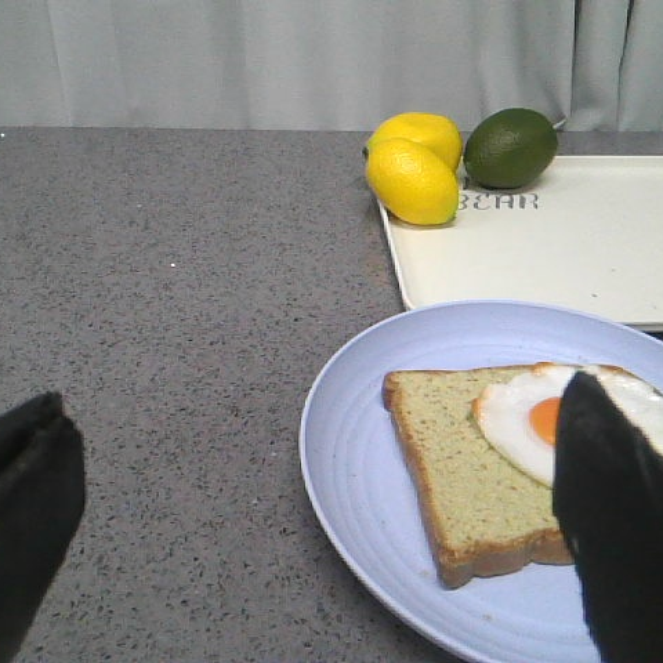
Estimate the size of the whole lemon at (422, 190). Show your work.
Physical size ≈ 8.5 cm
Edge pixels: (373, 145), (451, 218)
Size in the image = √((451 − 373)² + (218 − 145)²) = 107 px
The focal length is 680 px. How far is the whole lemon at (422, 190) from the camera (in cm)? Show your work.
Distance = focal length × physical size ÷ size in the image = 680 × 8.5 ÷ 107 = 54.0 cm
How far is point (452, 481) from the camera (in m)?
0.297
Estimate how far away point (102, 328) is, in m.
0.422
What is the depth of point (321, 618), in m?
0.269
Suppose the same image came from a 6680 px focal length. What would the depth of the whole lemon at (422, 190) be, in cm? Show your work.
Distance = focal length × physical size ÷ size in the image = 6680 × 8.5 ÷ 107 = 530.7 cm
